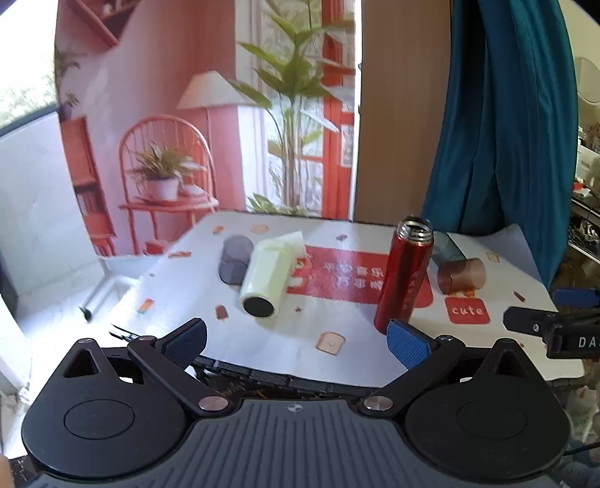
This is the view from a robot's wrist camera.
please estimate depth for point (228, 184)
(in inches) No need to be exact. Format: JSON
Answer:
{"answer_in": 39}
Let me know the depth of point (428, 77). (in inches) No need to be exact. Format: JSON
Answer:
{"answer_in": 23}
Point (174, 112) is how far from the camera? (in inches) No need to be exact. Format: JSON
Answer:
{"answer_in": 32}
